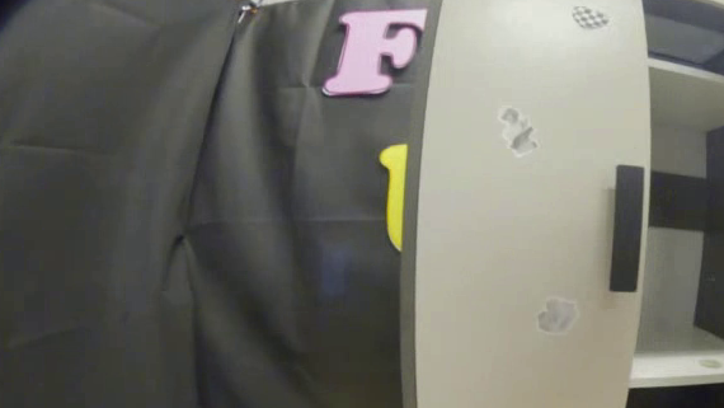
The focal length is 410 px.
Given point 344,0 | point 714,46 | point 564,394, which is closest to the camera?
point 564,394

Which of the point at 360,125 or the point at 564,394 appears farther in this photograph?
the point at 360,125

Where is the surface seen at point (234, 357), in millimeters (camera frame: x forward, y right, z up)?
(980, -368, -423)

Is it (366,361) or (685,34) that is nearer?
(685,34)

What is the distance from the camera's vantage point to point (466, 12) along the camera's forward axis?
451 mm

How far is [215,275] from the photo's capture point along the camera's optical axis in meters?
1.006

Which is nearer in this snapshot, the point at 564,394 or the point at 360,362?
the point at 564,394

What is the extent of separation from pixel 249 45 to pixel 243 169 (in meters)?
0.432

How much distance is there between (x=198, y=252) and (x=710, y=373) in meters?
1.127

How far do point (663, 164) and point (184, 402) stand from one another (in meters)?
1.218

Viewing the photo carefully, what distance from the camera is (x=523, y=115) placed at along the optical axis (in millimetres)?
419

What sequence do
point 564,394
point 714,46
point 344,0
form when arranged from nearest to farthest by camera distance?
1. point 564,394
2. point 714,46
3. point 344,0

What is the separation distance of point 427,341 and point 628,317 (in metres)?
0.236

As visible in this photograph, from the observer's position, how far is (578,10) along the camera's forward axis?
41.2cm

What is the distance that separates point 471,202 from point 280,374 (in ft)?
2.662

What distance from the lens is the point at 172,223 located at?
932 mm

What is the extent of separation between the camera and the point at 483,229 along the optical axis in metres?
0.420

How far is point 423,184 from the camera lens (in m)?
0.443

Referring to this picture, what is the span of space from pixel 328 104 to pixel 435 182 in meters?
0.669

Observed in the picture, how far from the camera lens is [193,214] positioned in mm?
1039

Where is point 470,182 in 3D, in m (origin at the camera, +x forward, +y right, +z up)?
(0.429, 0.116, 0.028)

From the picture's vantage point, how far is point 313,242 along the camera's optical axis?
987mm

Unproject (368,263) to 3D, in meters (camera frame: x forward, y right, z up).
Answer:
(0.954, 0.015, -0.158)
